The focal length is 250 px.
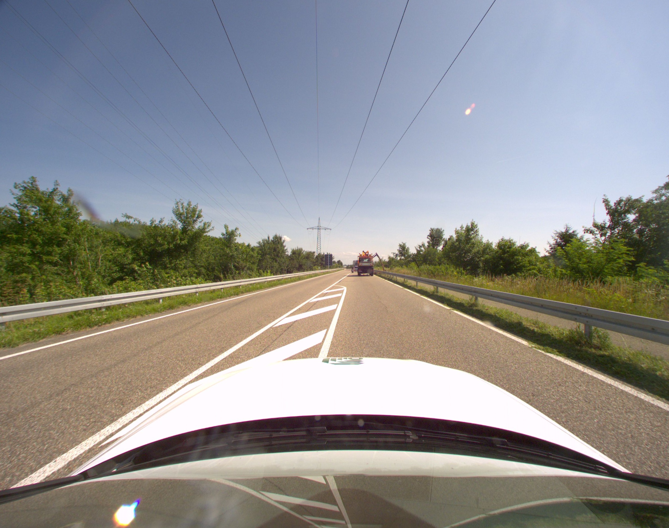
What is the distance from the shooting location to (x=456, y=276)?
19.4 meters

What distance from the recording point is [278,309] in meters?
8.71

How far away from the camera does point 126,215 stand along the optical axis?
1550 cm

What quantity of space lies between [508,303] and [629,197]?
17096mm

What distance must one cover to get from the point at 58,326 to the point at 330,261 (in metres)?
67.2

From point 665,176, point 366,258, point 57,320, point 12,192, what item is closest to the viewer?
point 57,320

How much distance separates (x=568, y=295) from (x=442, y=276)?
13.0m

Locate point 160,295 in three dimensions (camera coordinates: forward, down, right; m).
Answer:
(8.99, 1.17, -6.42)

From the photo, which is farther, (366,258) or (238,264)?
(366,258)

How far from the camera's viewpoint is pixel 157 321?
7155 millimetres

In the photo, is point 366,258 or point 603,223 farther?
point 366,258

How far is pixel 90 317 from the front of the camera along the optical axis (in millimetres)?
6432

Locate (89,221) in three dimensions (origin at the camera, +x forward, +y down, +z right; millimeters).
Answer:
(13888, -2266, -13855)

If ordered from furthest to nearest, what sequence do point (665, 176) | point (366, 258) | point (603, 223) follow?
point (366, 258)
point (603, 223)
point (665, 176)

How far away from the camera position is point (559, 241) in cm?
3300

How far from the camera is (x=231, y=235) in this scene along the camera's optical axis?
23586 millimetres

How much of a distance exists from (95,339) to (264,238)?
1455 inches

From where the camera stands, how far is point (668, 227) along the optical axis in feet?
39.5

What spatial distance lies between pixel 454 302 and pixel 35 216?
16.9 meters

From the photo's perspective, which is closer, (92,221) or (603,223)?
(92,221)

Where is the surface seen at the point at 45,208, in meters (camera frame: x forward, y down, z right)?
(10.67, -2.25, -12.53)

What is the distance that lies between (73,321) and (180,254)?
38.9ft

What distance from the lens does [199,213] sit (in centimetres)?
1744
